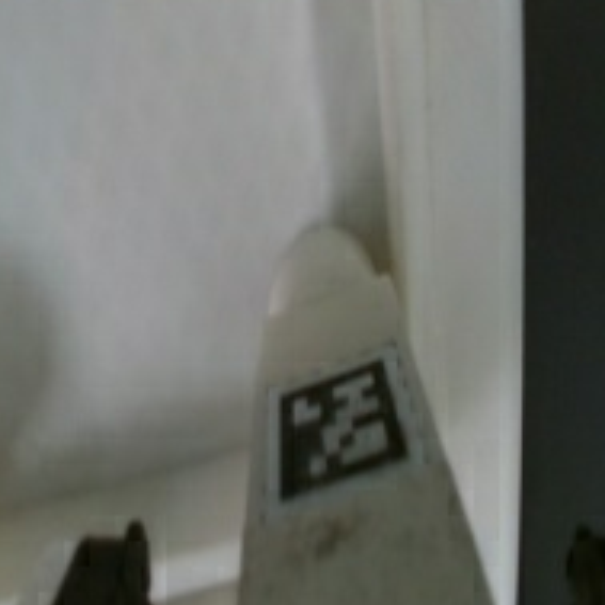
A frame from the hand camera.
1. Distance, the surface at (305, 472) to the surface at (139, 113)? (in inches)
3.0
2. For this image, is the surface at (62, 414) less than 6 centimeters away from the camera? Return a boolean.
False
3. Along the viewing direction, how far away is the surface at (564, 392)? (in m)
0.158
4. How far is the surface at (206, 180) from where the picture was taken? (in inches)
5.5
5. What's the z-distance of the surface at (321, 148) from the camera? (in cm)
13.9
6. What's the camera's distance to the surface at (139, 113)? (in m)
0.135
